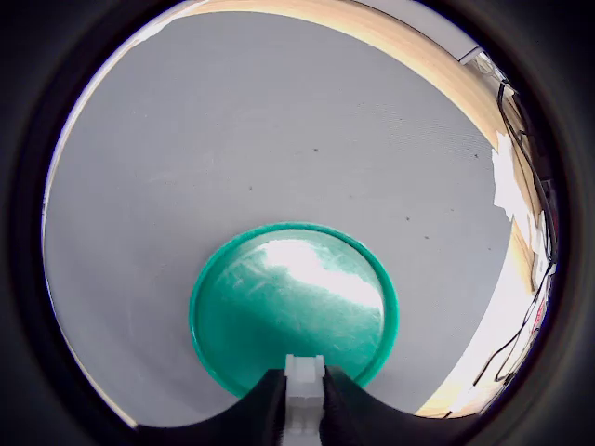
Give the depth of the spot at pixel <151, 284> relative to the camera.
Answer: 96 millimetres from the camera.
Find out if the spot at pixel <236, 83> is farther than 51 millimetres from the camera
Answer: yes
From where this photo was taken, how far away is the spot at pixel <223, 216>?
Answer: Maybe 100 millimetres.
